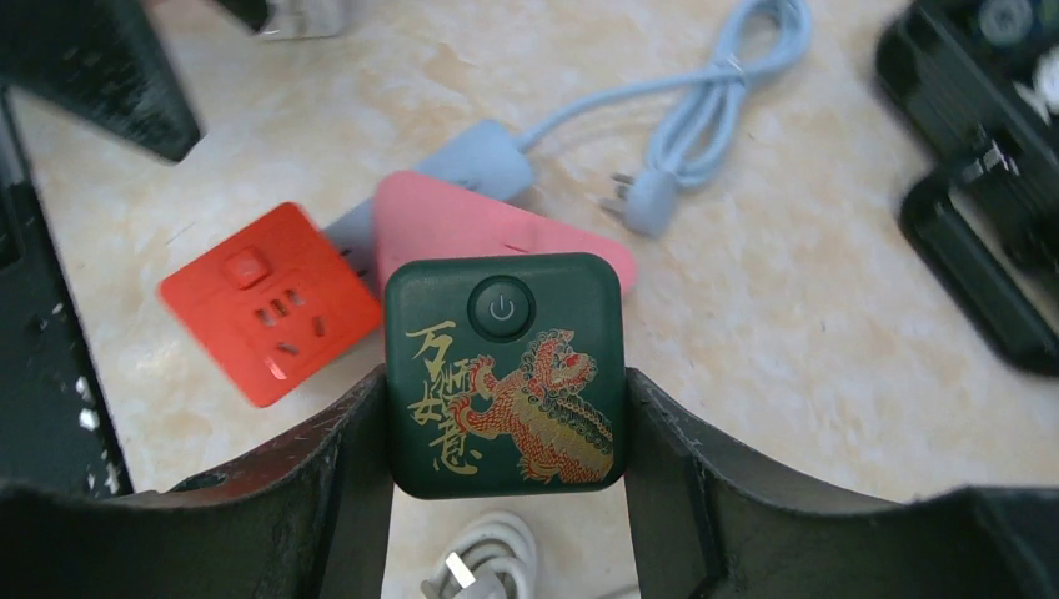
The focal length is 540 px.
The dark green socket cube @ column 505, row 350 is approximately 54 mm in width.
